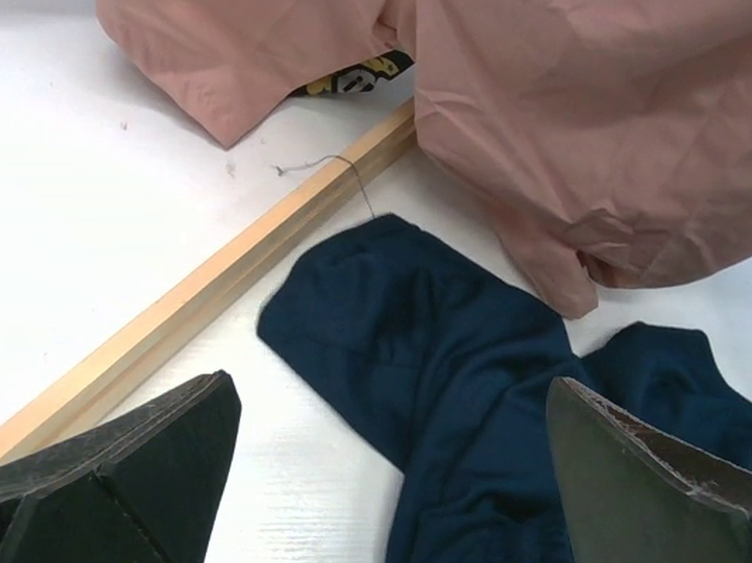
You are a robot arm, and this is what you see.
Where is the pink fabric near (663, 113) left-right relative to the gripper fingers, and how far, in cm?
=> 13.0 cm to the right
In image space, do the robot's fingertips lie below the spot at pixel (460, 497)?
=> No
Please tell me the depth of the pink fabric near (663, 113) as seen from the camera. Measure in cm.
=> Around 30.5 cm
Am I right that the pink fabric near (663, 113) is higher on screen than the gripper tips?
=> Yes
